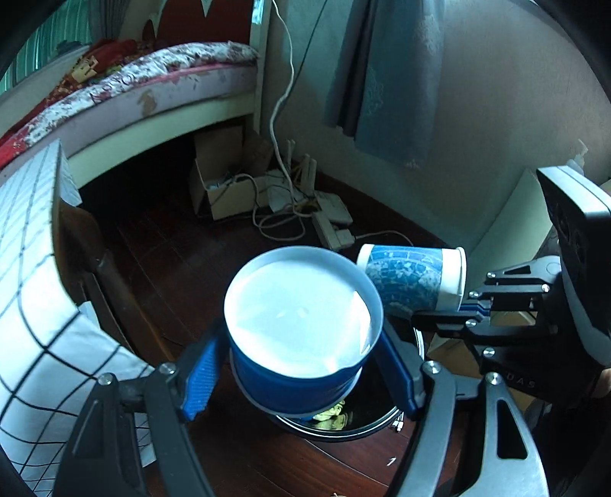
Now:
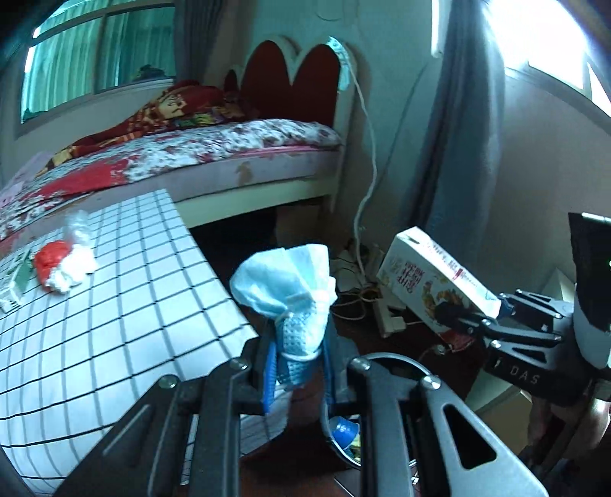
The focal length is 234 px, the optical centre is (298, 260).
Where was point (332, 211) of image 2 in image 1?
[258, 132]
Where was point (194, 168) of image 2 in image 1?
[91, 111]
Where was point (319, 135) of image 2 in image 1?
[231, 51]
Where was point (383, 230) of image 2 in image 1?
[311, 139]
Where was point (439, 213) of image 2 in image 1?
[373, 100]
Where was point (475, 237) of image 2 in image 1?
[422, 124]
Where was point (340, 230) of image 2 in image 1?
[264, 145]
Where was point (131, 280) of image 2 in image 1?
out of view
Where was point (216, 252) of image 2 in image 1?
[140, 200]
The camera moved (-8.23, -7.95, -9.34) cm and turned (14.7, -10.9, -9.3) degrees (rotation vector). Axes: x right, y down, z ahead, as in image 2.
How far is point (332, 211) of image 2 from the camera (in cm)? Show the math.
In image 1: (258, 132)
Lens distortion: too large to triangulate
Depth by eye ≈ 107.6 cm
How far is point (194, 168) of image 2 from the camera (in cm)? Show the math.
In image 1: (91, 111)
Lens distortion: too large to triangulate
Depth by eye ≈ 57.1 cm
